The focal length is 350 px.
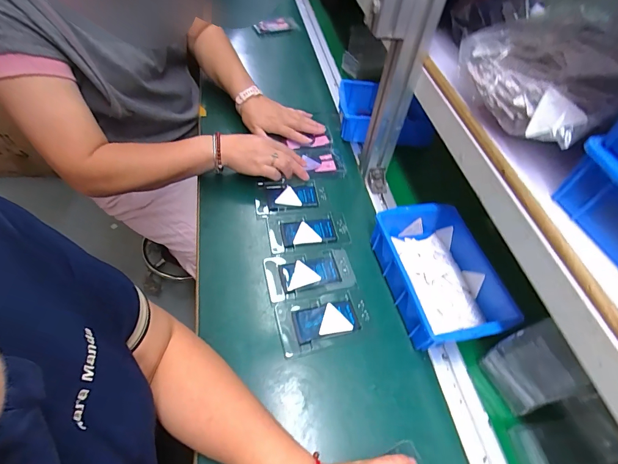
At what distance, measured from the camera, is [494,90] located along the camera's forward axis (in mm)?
361

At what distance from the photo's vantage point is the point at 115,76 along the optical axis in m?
0.555

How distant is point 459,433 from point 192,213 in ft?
2.032

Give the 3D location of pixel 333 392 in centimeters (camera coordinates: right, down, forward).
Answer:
(3.0, 19.7, 42.4)

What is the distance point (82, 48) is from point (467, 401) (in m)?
0.721

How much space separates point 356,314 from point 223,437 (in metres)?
0.225

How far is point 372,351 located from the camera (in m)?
0.451

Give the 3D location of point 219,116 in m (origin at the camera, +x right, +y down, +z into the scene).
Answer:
(-0.188, -0.242, 0.726)

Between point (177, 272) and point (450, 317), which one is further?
point (177, 272)

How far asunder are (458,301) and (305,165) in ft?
1.154

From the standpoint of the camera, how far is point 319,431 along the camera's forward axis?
40.5 cm

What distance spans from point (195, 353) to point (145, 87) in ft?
1.615

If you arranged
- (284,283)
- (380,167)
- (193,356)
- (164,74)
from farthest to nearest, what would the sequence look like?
(164,74), (380,167), (284,283), (193,356)

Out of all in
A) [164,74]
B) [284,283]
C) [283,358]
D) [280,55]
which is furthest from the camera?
[280,55]

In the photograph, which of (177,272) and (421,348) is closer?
(421,348)

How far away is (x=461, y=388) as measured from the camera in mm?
443

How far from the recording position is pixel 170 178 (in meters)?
0.576

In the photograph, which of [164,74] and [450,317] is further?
[164,74]

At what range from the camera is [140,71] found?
23.26 inches

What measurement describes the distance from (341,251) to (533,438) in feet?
1.082

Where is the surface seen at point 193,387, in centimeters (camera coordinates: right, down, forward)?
(-12.0, 16.2, 35.9)

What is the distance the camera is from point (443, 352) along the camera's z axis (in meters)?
0.467

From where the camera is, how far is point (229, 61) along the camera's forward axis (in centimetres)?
68.0
